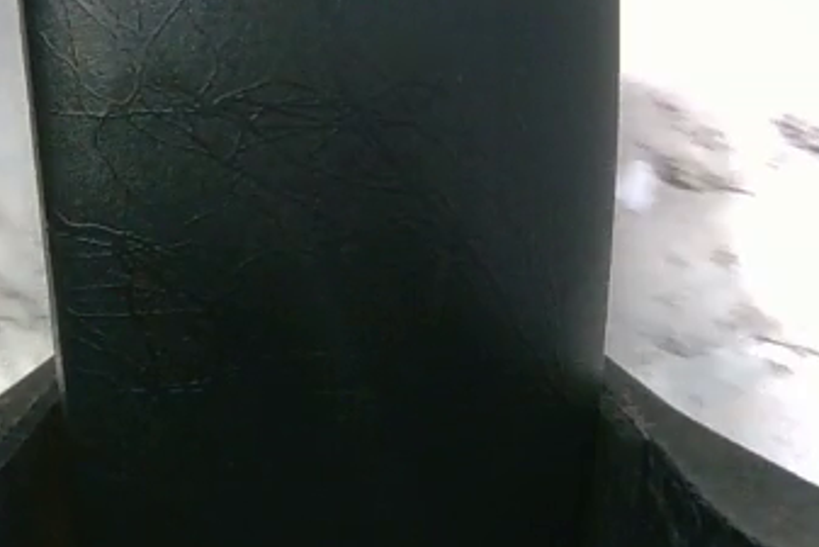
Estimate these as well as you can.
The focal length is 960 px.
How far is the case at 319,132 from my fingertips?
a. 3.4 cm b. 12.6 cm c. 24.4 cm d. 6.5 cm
d
